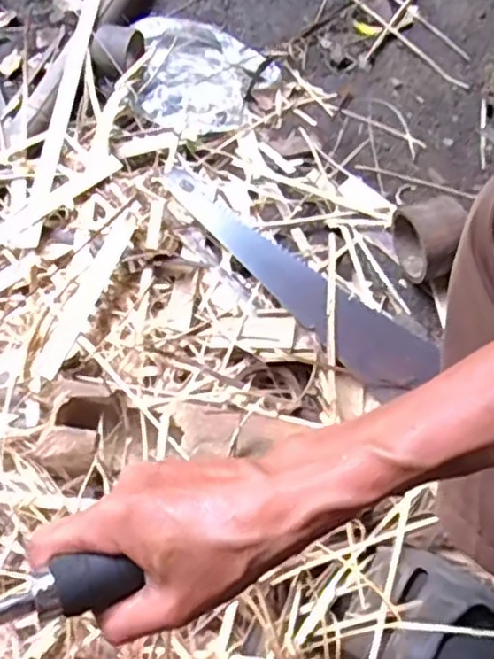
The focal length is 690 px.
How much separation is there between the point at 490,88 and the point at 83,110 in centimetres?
53.1

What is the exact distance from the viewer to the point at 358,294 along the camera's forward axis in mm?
753

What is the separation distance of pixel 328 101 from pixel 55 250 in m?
0.400

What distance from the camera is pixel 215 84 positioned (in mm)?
878

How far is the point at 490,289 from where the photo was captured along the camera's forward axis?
1.295ft

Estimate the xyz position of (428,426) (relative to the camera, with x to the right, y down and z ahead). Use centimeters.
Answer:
(8.4, 4.4, 32.3)

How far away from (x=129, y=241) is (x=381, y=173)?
1.036 feet

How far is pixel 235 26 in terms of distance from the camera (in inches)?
37.14

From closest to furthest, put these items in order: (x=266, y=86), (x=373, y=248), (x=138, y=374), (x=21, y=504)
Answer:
1. (x=21, y=504)
2. (x=138, y=374)
3. (x=373, y=248)
4. (x=266, y=86)

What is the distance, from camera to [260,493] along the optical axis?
1.113 feet

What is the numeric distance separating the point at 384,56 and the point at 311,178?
237 mm

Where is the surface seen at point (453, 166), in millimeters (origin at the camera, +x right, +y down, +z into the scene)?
(257, -203, 838)

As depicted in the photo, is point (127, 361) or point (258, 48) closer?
point (127, 361)

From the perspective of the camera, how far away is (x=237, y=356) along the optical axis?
0.707m

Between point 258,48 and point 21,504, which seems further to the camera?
point 258,48

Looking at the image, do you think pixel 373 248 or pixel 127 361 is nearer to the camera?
pixel 127 361

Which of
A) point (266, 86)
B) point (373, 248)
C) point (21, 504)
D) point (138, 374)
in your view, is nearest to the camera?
point (21, 504)

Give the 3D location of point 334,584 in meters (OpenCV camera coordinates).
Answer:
(0.073, 0.212, 0.596)

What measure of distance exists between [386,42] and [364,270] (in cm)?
37.2

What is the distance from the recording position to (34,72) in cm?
90.9

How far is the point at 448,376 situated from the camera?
0.330 m

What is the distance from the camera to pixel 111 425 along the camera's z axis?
0.654m

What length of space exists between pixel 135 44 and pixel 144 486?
702 millimetres
